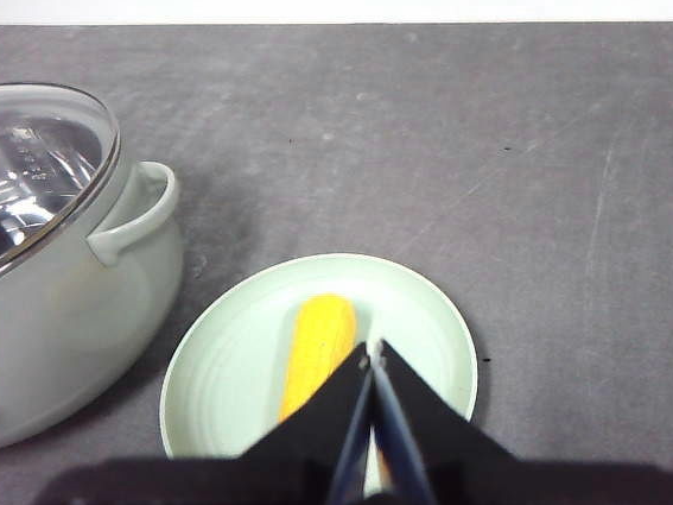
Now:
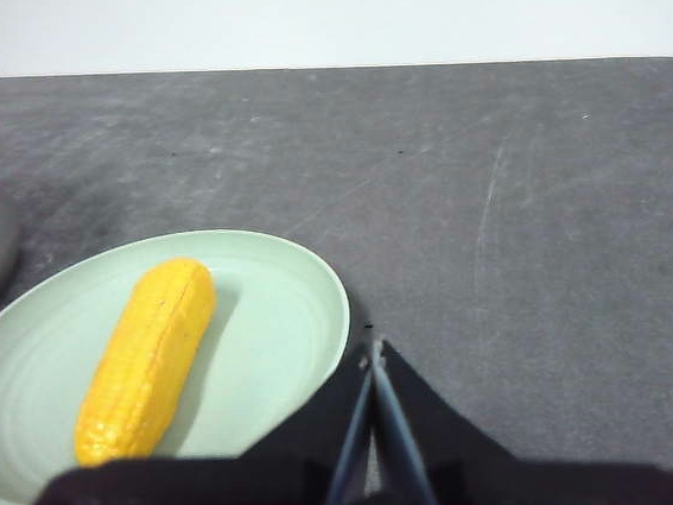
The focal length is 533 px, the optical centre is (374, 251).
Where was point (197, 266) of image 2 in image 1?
[344, 304]
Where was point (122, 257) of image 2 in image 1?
[273, 276]
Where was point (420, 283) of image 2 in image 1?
[532, 315]
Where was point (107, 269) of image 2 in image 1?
[262, 287]
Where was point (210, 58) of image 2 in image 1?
[309, 11]
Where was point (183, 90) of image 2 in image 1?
[286, 52]
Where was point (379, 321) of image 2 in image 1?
[495, 355]
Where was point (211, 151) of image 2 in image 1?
[325, 138]
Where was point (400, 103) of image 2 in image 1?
[505, 80]
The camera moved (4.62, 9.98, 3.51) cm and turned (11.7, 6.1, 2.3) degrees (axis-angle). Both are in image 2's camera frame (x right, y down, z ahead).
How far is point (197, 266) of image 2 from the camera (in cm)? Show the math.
Same point in image 1: (344, 304)
Lens distortion: small
Without the rotation = (344, 304) rotated by (-11.7, -6.1, -2.3) degrees = (288, 422)
Parallax in y = 422 - 266 = 156 px
Pixels from centre = 422 - 251 = 171 px
Depth = (focal length * move down - pixels from centre * move ahead) / parallax = (533 * 9.98 - 171 * 3.51) / 156 = (5319.34 - 600.21) / 156 = 4719.13 / 156 = 30.3 cm
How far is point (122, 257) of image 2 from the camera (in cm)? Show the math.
Same point in image 1: (273, 276)
Lens distortion: small
Without the rotation = (273, 276) rotated by (-11.7, -6.1, -2.3) degrees = (212, 396)
Parallax in y = 396 - 257 = 139 px
Pixels from centre = 396 - 251 = 145 px
Depth = (focal length * move down - pixels from centre * move ahead) / parallax = (533 * 9.98 - 145 * 3.51) / 139 = (5319.34 - 508.95) / 139 = 4810.39 / 139 = 34.6 cm
